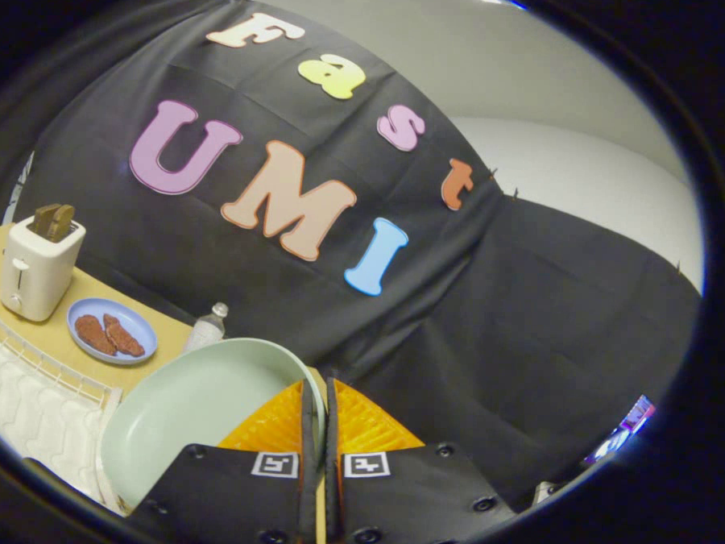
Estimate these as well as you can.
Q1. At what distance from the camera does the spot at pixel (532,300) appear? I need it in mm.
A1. approx. 992 mm

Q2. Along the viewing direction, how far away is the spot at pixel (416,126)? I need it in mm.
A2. approx. 982 mm

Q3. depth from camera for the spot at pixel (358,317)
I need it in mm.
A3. approx. 944 mm

